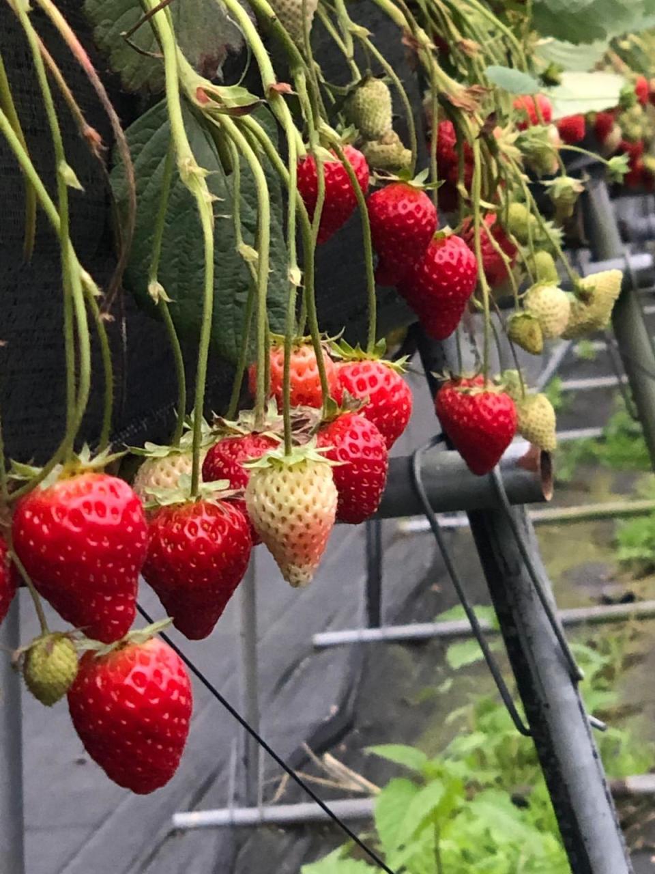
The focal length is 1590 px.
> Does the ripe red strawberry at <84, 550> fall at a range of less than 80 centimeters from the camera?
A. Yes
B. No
A.
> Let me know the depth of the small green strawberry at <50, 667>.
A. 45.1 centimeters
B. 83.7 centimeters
A.
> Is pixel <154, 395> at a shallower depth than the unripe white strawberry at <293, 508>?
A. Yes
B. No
B.
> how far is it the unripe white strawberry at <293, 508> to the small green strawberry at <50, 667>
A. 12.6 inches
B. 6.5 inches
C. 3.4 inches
C.
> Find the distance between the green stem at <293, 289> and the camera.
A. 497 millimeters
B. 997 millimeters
A.
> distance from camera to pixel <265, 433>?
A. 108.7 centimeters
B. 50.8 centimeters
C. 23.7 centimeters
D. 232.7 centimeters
B.
